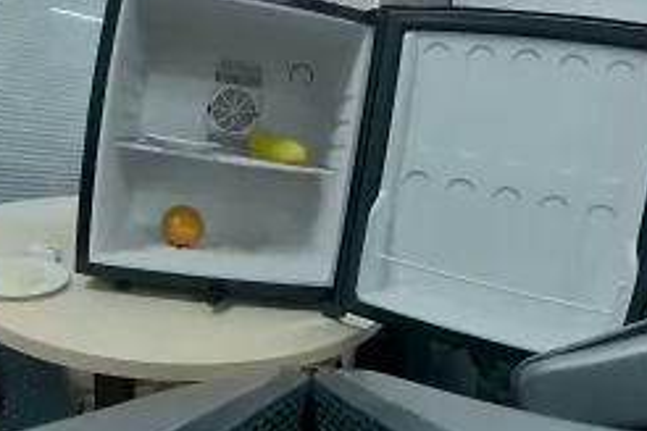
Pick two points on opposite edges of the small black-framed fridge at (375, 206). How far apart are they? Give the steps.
Physical span ≈ 43.4 cm
Opposite edges: (363, 316), (398, 8)
Span in the image = √((398 − 363)² + (316 − 8)²) = 310 px
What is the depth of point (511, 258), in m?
0.459
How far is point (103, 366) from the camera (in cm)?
38.9
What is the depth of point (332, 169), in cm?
65.8
